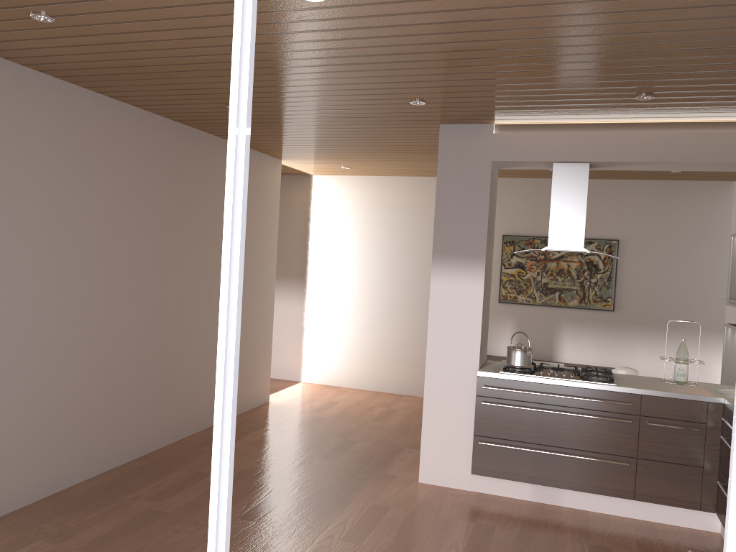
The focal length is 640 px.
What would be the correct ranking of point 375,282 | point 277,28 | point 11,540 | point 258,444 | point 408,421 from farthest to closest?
point 375,282, point 408,421, point 258,444, point 11,540, point 277,28

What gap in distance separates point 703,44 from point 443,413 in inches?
117

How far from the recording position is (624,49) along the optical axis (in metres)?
2.92

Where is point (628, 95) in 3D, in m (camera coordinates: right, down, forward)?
(1.50, -1.04, 3.68)

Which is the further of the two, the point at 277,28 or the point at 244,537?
the point at 244,537

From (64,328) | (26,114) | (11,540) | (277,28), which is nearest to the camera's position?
(277,28)

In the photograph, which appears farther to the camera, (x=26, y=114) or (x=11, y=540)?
(x=26, y=114)

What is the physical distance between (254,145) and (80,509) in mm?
3577

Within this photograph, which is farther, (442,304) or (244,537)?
(442,304)

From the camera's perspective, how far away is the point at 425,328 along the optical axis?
7.81m

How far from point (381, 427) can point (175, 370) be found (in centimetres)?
212

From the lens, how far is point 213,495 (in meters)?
1.46

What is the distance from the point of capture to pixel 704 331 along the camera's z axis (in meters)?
6.84

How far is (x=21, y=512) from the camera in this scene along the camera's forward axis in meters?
3.90

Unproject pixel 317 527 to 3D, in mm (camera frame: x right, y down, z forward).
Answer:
(-312, 1552, 3927)

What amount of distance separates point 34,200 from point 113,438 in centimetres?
187

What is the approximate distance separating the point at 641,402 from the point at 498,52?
2562 mm

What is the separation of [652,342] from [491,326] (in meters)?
1.76

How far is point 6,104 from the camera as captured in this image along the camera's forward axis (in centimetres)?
369

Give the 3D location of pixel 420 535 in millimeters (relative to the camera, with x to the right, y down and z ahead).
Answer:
(319, 1588, 3907)

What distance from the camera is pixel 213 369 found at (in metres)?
6.00

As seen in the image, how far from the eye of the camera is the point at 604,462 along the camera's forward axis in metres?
4.34

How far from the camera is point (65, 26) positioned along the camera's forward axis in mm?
3050
